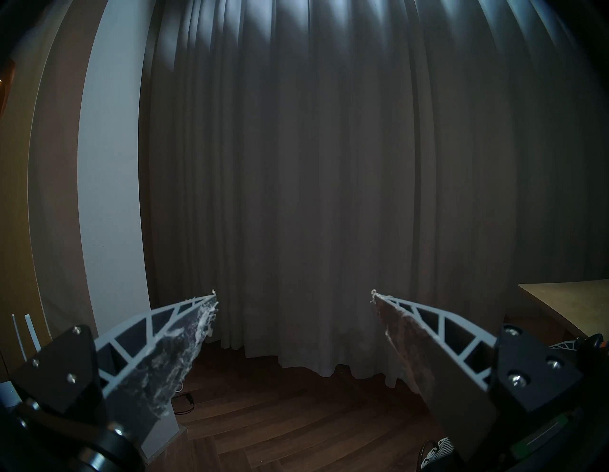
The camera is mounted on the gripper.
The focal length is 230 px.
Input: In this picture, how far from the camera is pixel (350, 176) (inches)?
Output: 45.8 in or so.
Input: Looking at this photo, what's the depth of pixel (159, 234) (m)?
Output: Depth: 1.610 m.
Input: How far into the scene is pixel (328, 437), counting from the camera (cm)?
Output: 87.2 cm from the camera.
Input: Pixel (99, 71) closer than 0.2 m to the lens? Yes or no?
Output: No
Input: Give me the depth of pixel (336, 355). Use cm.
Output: I'd estimate 130.7 cm.
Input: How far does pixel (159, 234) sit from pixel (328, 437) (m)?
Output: Close to 1.619 m.
